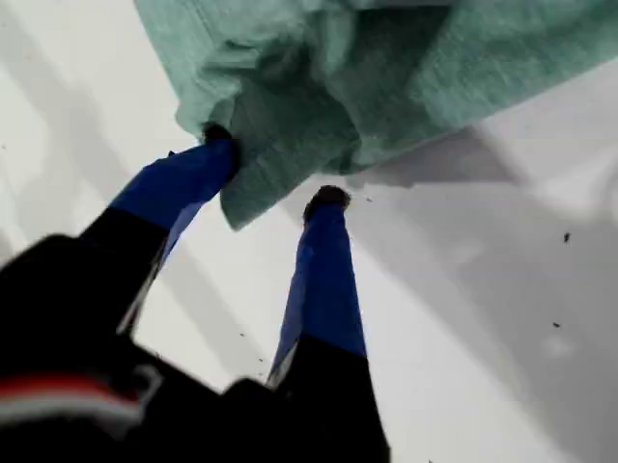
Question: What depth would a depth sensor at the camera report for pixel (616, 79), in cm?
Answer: about 10.5 cm

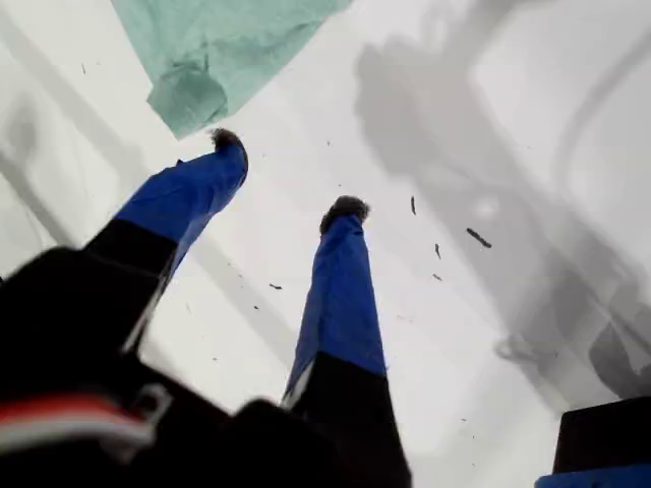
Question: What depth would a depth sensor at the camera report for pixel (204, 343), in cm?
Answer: about 44.3 cm

